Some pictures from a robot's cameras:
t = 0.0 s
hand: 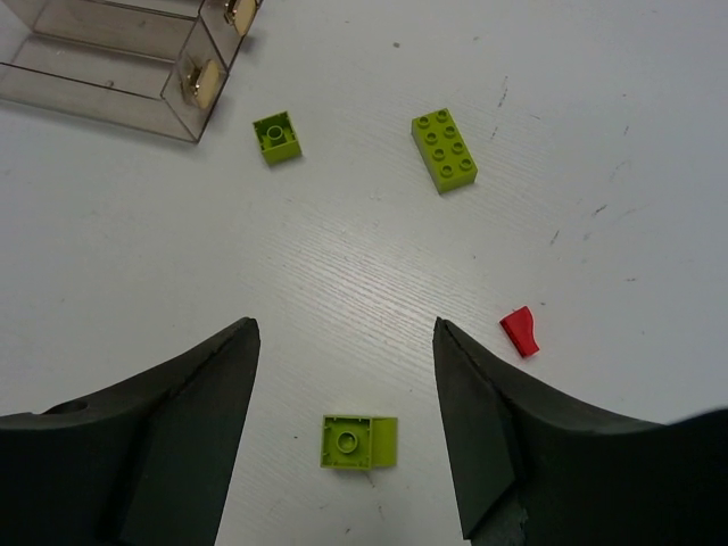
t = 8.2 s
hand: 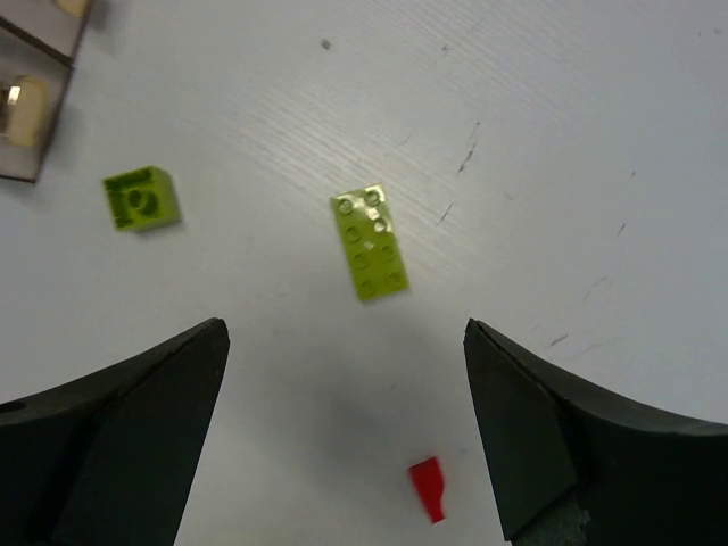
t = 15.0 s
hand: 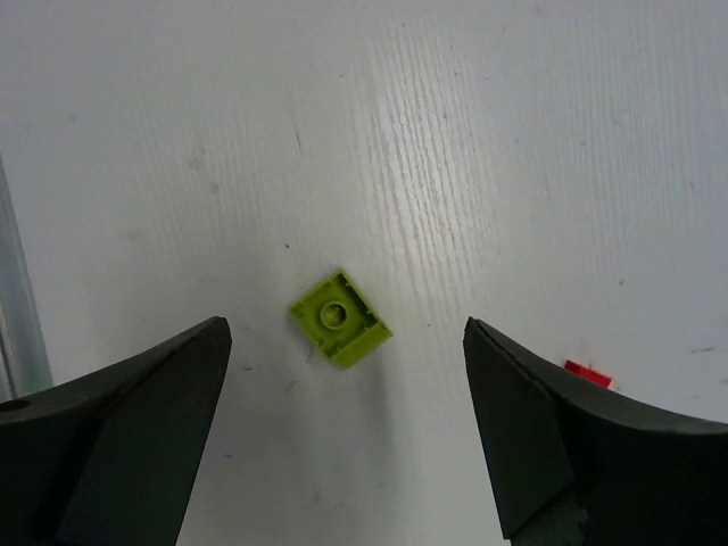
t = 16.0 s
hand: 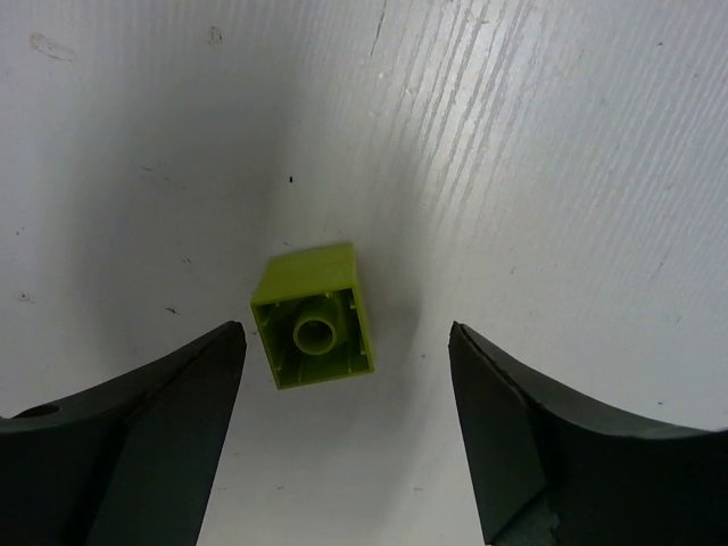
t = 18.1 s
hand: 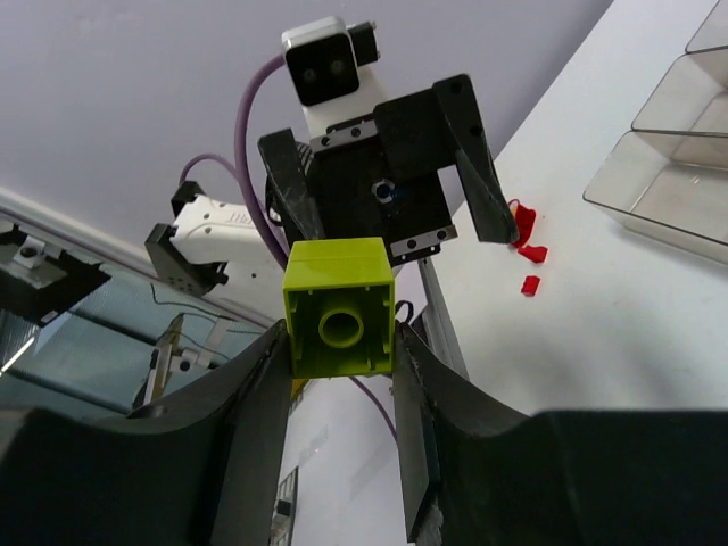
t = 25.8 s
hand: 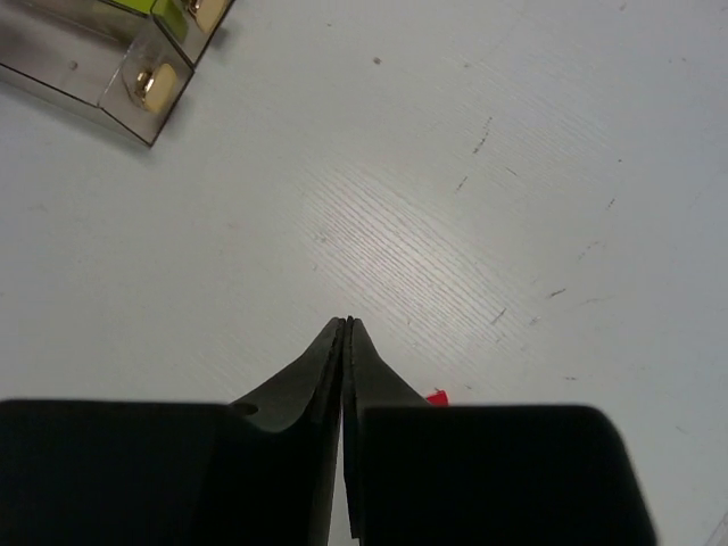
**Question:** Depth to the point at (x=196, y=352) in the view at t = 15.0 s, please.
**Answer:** 12.3 centimeters

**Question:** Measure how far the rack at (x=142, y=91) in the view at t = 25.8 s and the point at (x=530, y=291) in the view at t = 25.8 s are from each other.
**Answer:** 32.8 centimeters

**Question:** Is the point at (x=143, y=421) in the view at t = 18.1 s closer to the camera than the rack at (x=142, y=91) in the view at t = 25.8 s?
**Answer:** yes

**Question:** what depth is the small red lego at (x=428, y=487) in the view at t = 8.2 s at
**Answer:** 27.5 centimeters

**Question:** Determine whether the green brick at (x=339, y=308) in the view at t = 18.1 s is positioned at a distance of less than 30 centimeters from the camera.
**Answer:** yes

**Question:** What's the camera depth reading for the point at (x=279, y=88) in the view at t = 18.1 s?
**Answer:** 77.9 centimeters

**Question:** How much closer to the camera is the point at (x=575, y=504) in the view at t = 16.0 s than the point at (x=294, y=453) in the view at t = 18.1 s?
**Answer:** 101.8 centimeters

